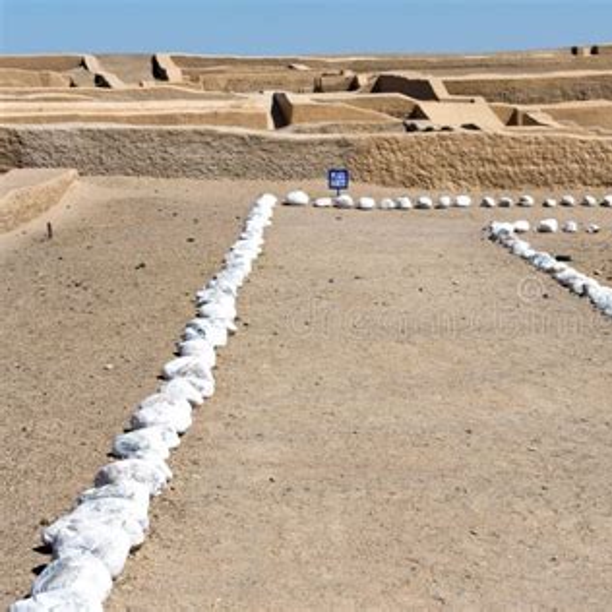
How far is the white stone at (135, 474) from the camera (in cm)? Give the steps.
Endpoints: (101, 468), (168, 480)
Real size: about 24.6 cm
Size in the image = sqrt((168 - 101)^2 + (480 - 468)^2) = 68 px
Focal length: about 1300 px
Distance from the camera = focal length * real size / size in the image = 1300 * 24.6 / 68 = 470.3 cm
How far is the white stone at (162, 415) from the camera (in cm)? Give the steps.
Endpoints: (133, 414), (192, 420)
Real size: about 24.8 cm
Size in the image = sqrt((192 - 133)^2 + (420 - 414)^2) = 59 px
Distance from the camera = focal length * real size / size in the image = 1300 * 24.8 / 59 = 546.4 cm
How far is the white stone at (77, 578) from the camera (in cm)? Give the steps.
Endpoints: (40, 575), (113, 584)
Real size: about 21.7 cm
Size in the image = sqrt((113 - 40)^2 + (584 - 575)^2) = 74 px
Distance from the camera = focal length * real size / size in the image = 1300 * 21.7 / 74 = 381.2 cm
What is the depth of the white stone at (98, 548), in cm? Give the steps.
Endpoints: (54, 536), (125, 563)
Real size: about 23.9 cm
Size in the image = sqrt((125 - 54)^2 + (563 - 536)^2) = 76 px
Distance from the camera = focal length * real size / size in the image = 1300 * 23.9 / 76 = 408.8 cm
